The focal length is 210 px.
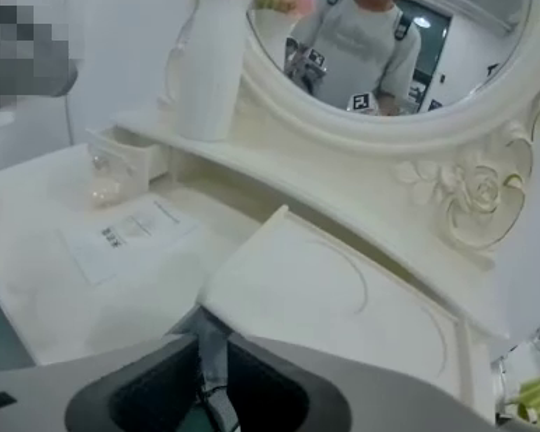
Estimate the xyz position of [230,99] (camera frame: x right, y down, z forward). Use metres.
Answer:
(-0.051, -0.170, 0.287)

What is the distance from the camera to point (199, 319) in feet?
0.410

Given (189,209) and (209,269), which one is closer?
(209,269)

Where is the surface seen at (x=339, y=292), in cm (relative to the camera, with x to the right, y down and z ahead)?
(5.9, 6.1, 17.1)

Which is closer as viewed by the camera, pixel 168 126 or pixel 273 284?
pixel 273 284

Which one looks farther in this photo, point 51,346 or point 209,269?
point 209,269

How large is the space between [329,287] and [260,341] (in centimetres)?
9.4

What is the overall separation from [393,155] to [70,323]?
0.430 m

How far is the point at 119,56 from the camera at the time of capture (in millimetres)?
434

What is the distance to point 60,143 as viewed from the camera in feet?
2.126

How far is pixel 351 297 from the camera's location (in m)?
0.173

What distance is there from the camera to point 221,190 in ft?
1.241

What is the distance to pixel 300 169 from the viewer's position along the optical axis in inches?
12.63

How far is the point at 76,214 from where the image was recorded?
0.214 meters

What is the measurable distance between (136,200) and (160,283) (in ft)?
0.514

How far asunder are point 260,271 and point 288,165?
20.5 centimetres

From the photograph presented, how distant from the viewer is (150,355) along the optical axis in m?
0.066

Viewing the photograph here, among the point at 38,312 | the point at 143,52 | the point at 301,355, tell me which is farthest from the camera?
the point at 143,52

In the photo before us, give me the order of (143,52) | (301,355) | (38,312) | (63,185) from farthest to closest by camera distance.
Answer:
(143,52) → (63,185) → (38,312) → (301,355)

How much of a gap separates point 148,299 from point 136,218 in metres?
0.129

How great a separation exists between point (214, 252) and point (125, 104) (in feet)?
1.917

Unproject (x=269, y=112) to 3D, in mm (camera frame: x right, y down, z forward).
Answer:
(4, -166, 332)

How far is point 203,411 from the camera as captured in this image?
0.364 feet
